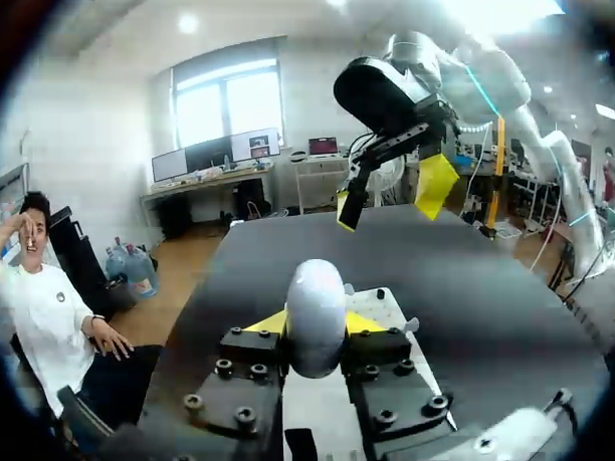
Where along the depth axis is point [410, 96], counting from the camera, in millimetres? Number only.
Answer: 150
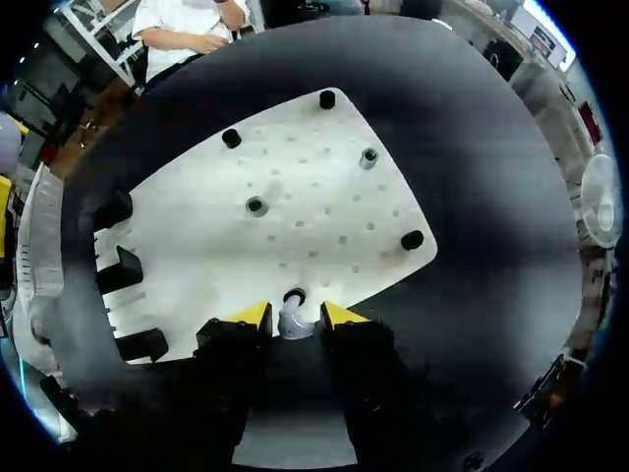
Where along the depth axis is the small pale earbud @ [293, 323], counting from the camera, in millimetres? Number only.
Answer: 90
